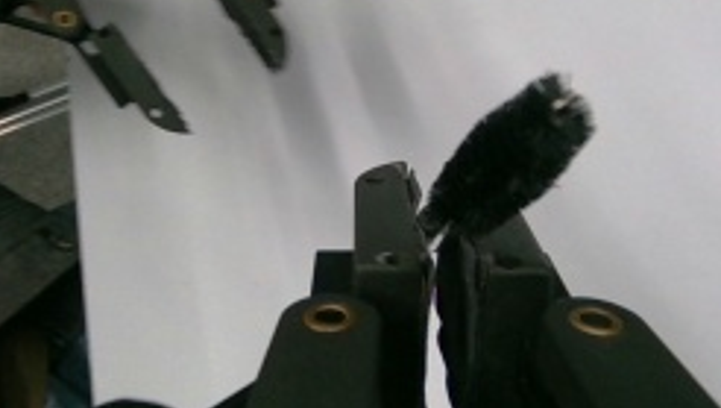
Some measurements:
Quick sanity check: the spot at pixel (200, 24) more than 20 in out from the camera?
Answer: no
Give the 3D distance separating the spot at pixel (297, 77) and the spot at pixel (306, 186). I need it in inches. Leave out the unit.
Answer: 2.5
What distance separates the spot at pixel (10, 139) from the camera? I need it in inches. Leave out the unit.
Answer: 51.1
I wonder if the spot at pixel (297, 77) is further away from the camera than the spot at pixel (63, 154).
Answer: no
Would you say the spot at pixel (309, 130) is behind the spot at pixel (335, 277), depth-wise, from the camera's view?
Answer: yes
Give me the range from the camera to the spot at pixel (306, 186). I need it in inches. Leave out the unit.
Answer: 11.0
